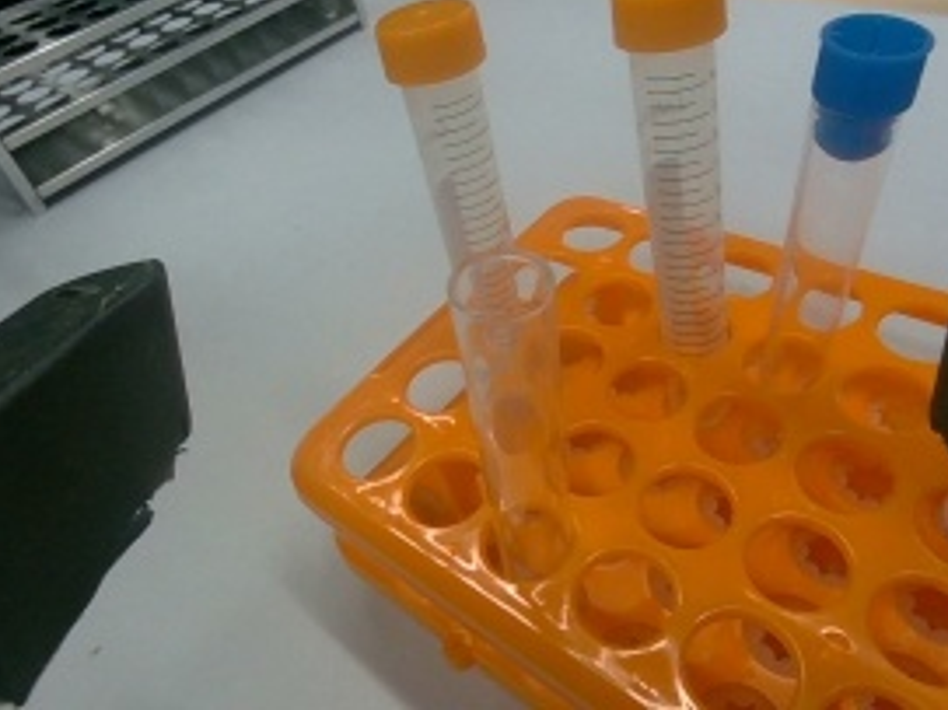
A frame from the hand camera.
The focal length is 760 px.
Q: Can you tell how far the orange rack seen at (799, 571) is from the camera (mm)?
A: 140
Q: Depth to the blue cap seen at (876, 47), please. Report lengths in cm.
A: 12.2
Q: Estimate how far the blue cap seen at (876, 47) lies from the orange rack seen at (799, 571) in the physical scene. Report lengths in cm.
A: 9.3
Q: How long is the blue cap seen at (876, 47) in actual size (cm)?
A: 2.3
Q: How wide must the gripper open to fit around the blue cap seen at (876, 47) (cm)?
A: 1.4
